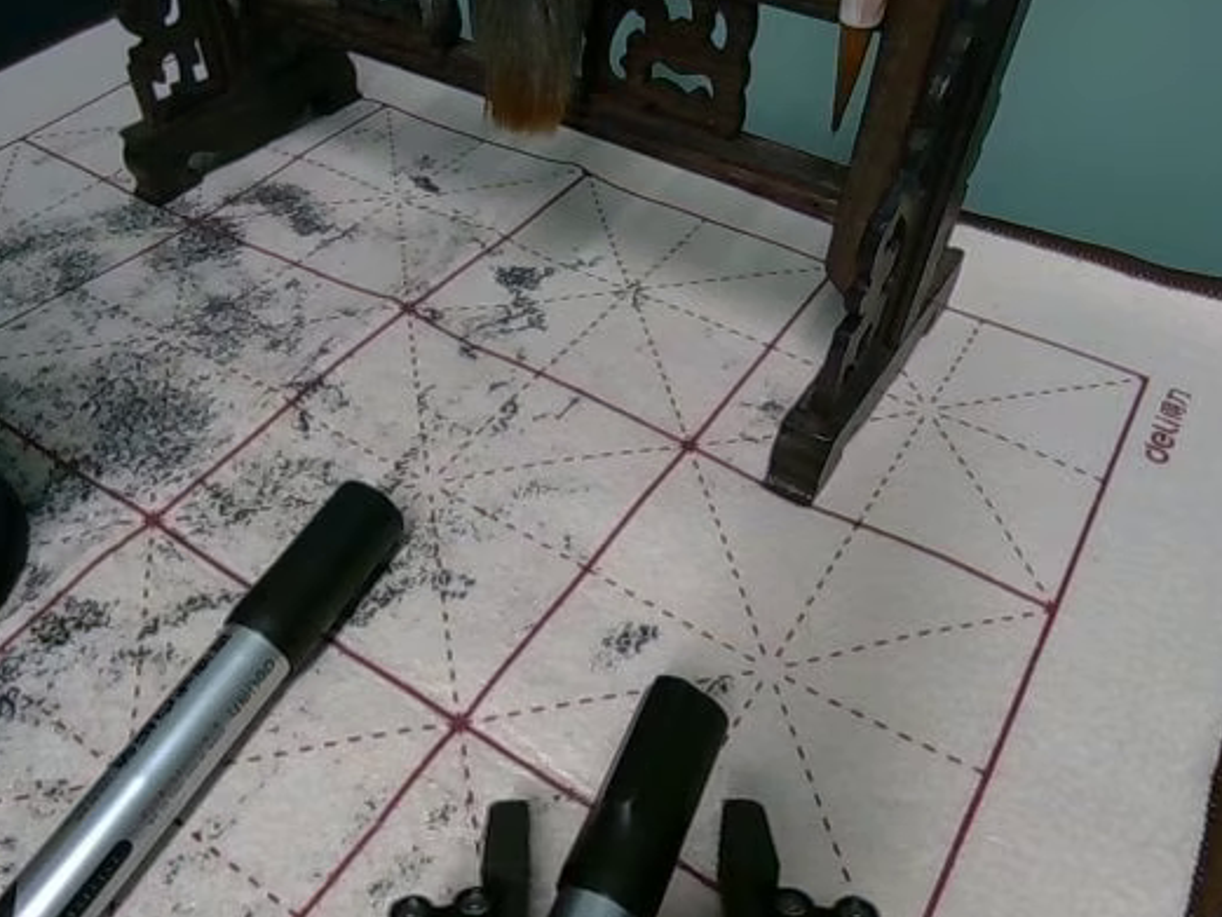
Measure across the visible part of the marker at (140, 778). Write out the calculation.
True size ≈ 1.6 cm
Opposite edges: (114, 757), (180, 811)
Size in the image = √((180 - 114)² + (811 - 757)²) = 85 px
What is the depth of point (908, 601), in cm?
22.1
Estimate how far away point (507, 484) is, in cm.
24.4
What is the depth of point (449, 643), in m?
0.21
